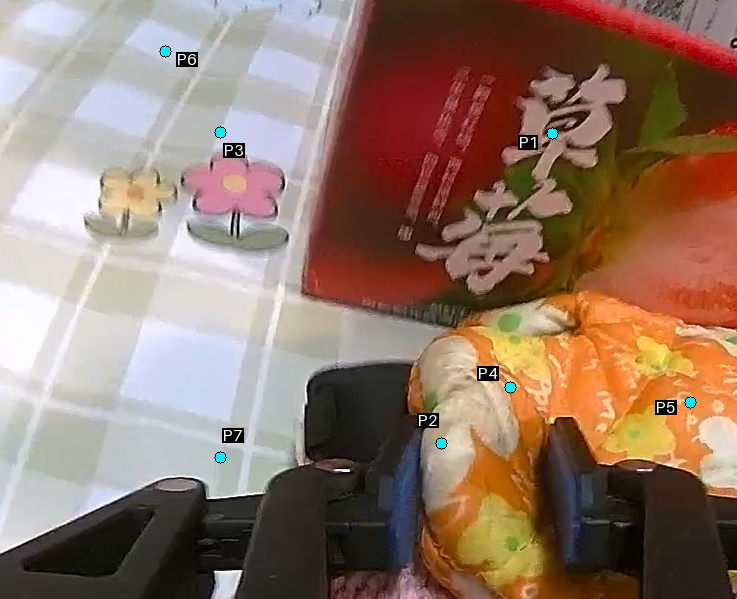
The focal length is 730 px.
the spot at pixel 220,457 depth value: 0.21 meters
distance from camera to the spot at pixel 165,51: 0.34 meters
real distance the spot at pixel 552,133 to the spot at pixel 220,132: 0.16 meters
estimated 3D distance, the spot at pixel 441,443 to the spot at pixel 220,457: 0.09 meters
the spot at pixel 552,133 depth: 0.20 meters
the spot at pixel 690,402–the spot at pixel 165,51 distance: 0.29 meters
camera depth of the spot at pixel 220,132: 0.31 meters
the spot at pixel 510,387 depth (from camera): 0.15 meters
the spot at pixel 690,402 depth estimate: 0.16 meters
